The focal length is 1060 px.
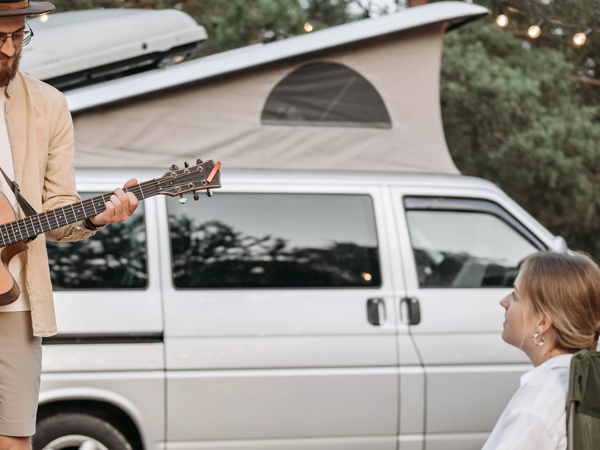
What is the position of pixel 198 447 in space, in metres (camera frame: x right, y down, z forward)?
(-0.49, 1.07, 5.10)

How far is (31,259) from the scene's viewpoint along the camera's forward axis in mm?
3218

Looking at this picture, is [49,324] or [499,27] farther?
[499,27]

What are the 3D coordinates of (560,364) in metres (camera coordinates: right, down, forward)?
(0.67, 0.36, 2.78)

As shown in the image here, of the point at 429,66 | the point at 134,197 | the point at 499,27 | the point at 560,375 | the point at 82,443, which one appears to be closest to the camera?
the point at 560,375

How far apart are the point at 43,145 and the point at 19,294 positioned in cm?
49

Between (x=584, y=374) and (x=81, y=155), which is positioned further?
(x=81, y=155)

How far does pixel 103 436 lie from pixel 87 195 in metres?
1.16

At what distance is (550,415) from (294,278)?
276 cm

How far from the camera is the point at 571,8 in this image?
1035 centimetres

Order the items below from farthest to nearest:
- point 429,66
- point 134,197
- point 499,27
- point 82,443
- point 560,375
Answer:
point 499,27 → point 429,66 → point 82,443 → point 134,197 → point 560,375

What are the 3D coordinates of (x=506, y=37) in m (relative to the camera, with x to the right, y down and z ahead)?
(2.00, -1.82, 10.41)

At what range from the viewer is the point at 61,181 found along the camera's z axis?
133 inches

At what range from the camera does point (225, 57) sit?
18.6 feet

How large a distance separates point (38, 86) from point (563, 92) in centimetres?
777

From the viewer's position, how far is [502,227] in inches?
226

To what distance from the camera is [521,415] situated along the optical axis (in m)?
2.66

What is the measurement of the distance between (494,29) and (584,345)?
25.8 feet

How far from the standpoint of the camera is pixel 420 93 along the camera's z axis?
236 inches

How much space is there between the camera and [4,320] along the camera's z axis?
3120 millimetres

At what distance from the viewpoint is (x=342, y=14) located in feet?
37.0

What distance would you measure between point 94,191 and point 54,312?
142 cm

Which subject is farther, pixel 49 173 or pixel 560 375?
pixel 49 173
